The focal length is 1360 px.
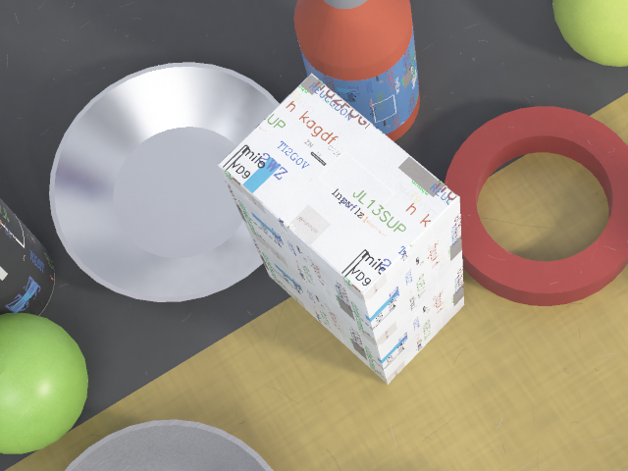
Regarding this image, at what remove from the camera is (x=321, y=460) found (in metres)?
0.749

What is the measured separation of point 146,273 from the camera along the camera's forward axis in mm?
787

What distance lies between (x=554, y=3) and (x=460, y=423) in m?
0.248

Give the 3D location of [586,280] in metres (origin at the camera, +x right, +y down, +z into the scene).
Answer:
(0.149, 0.024, 0.742)

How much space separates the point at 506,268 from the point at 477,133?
0.083 metres

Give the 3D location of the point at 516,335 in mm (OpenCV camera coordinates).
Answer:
(114, 56, 761)

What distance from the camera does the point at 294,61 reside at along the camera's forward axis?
837 mm

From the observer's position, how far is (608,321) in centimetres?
75.7

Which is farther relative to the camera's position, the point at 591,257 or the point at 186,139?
the point at 186,139

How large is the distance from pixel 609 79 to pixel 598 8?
66 millimetres

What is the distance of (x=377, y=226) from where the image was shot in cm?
61.4

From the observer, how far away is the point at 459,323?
76.7 centimetres

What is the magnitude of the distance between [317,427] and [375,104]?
183 millimetres

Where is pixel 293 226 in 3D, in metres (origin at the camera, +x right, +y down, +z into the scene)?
(-0.009, -0.004, 0.618)

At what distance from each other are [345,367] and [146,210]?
0.506ft

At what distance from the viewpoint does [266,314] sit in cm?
78.2

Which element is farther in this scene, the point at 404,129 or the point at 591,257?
the point at 404,129

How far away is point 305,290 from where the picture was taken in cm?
72.5

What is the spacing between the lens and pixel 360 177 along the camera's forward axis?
2.043 ft

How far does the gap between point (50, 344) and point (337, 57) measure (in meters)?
0.217
